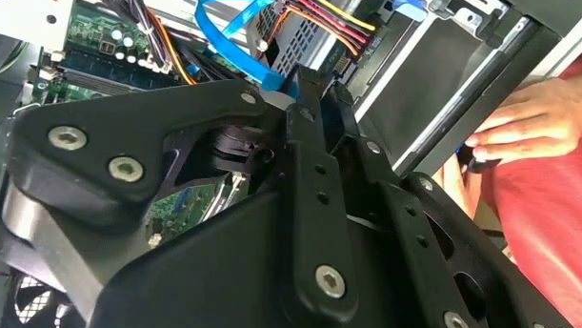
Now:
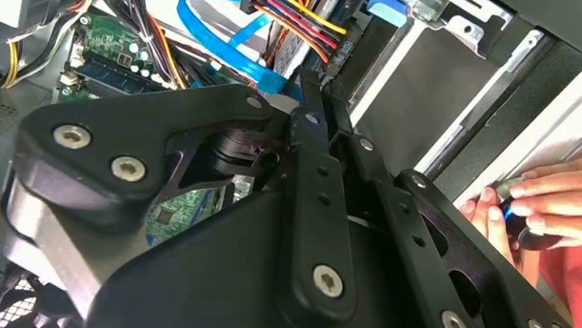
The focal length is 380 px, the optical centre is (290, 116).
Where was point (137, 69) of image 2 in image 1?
[123, 56]
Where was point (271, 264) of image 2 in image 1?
on the gripper
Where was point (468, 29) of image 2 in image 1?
[470, 17]
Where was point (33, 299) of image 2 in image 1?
[49, 293]
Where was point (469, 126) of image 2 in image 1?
[467, 96]
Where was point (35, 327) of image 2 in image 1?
[57, 318]
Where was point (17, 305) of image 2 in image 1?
[37, 301]
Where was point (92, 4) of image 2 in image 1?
out of view
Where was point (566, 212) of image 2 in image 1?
[507, 141]
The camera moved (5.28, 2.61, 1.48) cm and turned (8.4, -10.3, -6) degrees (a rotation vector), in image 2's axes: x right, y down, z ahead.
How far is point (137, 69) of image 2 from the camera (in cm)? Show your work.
Same point in image 1: (123, 56)
Lens distortion: small
With the camera's turn undone = (123, 56) rotated by (-8.4, 10.3, 6) degrees = (205, 102)
Disparity in x = 205 − 137 = 68 px
Pixels from centre = 205 − 290 = -85 px
Depth = (focal length × move right − pixels from centre × move ahead) / disparity = (380 × 5.28 − (-85) × 1.48) / 68 = (2006.4 − (-125.8)) / 68 = 2132.2 / 68 = 31.4 cm
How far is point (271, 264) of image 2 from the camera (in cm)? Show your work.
Same point in image 1: it moves with the camera, so can't triangulate
Depth ≈ 6.9 cm
